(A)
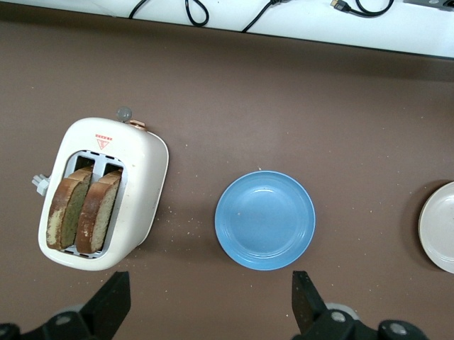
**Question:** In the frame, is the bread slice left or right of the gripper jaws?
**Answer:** left

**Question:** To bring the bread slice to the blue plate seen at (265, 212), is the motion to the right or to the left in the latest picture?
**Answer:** right

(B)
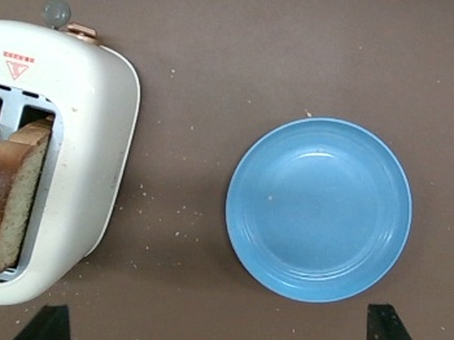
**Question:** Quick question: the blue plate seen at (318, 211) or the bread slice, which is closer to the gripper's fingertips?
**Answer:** the bread slice

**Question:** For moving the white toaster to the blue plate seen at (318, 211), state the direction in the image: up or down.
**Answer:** down

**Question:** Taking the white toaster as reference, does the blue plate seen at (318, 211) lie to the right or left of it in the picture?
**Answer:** right

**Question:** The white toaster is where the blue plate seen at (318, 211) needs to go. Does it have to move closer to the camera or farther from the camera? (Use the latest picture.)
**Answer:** closer

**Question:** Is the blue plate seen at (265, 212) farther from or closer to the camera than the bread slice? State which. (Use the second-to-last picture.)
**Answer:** farther

